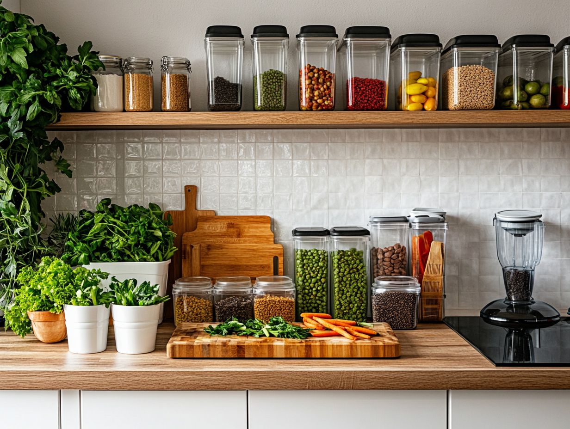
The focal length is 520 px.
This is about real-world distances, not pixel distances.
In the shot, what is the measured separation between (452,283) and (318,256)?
58cm

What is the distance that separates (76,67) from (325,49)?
0.81m

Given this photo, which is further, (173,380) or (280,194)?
(280,194)

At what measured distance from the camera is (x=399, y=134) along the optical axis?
2023 mm

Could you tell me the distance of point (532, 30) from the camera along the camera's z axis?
200 centimetres

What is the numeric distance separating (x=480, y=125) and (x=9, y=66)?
61.8 inches

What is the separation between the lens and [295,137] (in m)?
2.02

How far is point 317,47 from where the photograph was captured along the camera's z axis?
1767mm

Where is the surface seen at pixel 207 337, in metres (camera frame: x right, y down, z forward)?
(-0.23, 0.36, 1.55)

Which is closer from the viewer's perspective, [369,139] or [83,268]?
[83,268]

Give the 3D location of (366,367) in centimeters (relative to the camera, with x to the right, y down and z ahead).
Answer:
(21, 40, 138)

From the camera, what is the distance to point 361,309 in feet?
6.00

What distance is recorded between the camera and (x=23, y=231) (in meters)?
1.70

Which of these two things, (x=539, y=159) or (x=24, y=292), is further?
(x=539, y=159)

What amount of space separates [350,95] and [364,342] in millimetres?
817

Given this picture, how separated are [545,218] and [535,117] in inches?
19.3

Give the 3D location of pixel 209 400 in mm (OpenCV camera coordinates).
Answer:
(-197, 489, 1377)

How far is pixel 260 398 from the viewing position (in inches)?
54.3

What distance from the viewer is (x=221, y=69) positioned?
179 centimetres

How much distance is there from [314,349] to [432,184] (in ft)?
2.93

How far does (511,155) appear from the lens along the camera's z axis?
6.64ft
